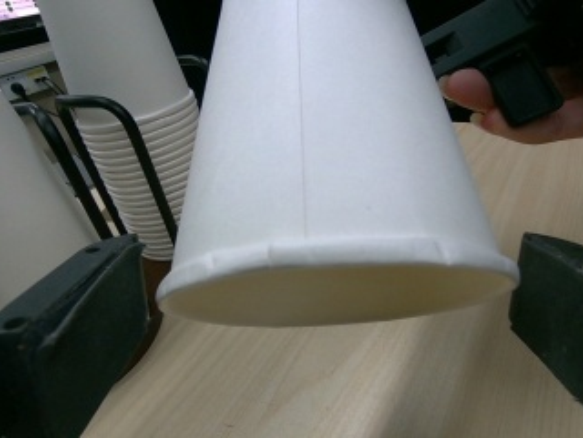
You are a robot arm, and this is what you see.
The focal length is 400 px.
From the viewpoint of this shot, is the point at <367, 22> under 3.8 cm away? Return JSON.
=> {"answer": false}
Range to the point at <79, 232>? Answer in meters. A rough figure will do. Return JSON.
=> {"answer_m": 0.20}
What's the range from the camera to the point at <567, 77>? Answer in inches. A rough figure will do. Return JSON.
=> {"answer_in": 6}
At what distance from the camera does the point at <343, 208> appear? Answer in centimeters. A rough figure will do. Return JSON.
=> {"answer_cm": 6}
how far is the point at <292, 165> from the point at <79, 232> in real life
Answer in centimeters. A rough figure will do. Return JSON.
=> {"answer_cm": 17}
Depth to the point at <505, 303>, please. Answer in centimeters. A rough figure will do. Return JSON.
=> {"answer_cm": 21}
